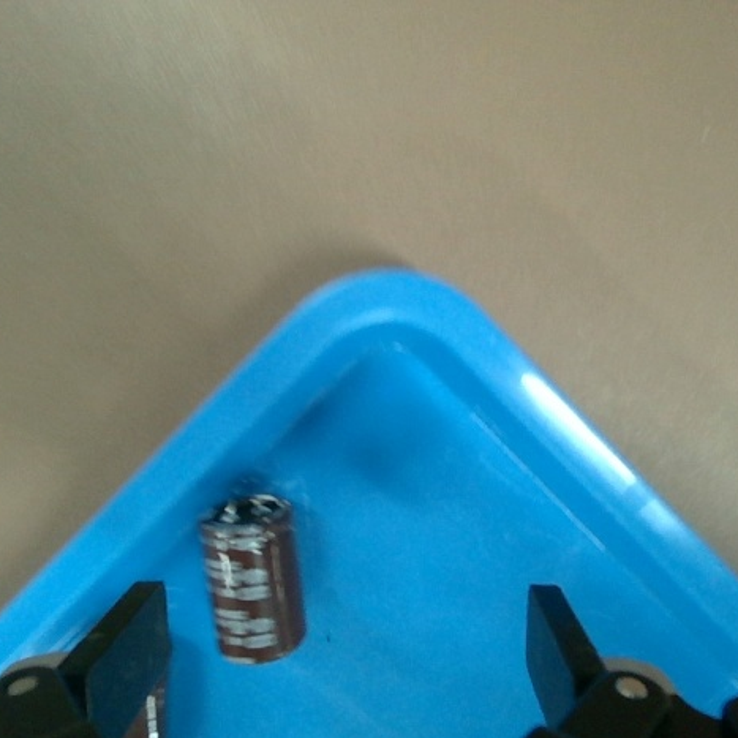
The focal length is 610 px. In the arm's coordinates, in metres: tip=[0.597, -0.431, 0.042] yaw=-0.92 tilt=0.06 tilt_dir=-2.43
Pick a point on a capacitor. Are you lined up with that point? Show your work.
Capacitor: pixel (252, 572)
Going straight down, the gripper lands at: (355, 545)
Gap right in the picture ~ -0.028 m
Gap up in the picture ~ 0.008 m (measured in the arm's xy plane; from this camera angle, the point appears below the landing spot)
Picture right, in the arm's axes = (cos(yaw), sin(yaw)) = (cos(-0.92), sin(-0.92)) = (0.606, -0.796)
Picture up, in the arm's axes = (-sin(yaw), cos(yaw)) = (0.796, 0.606)
Move = gap right * picture right + gap up * picture up = -0.028 * (0.606, -0.796) + 0.008 * (0.796, 0.606) = (-0.011, 0.027) m
Target = tip + move = (0.597, -0.431) + (-0.011, 0.027) = (0.586, -0.404) m
Distance to move = sqrt((-0.011)**2 + 0.027**2) = 0.029 m
Lined up (within 0.02 m)? 0.029 >= 0.02, so no
